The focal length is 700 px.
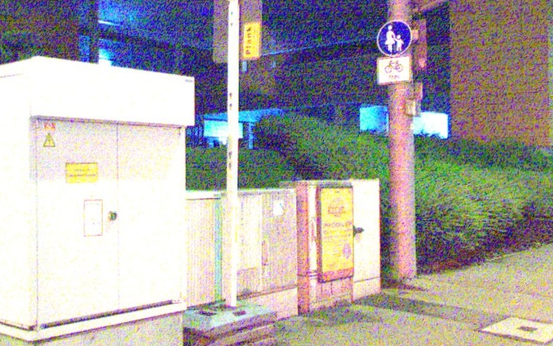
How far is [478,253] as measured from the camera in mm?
11042

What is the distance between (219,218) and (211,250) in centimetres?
25

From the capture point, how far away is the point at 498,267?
9954mm

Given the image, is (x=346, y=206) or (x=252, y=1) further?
(x=346, y=206)

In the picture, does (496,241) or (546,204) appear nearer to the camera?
(496,241)

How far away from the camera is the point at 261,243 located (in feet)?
20.0

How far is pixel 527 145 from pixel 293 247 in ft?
63.9

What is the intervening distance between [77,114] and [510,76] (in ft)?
82.9

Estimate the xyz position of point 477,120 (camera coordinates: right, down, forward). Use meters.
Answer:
(7.03, -1.84, 27.89)

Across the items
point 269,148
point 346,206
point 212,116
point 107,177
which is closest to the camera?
point 107,177

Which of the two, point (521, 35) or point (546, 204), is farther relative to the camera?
point (521, 35)

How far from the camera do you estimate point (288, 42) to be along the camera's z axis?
58600mm

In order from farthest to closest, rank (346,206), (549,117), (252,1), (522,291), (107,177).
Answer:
(549,117)
(522,291)
(346,206)
(252,1)
(107,177)

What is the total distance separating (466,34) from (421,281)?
21.2m

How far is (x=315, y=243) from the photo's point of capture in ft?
22.4

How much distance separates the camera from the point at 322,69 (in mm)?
47945

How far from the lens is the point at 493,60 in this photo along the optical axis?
2758 centimetres

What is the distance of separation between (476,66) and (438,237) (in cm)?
1934

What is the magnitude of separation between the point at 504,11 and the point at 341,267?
2236 cm

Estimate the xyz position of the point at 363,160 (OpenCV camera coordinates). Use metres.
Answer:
(1.38, -0.20, 12.39)

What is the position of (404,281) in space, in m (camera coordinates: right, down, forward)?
(1.36, 1.17, 8.42)

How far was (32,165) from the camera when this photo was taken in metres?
3.69

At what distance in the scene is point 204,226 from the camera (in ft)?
18.0
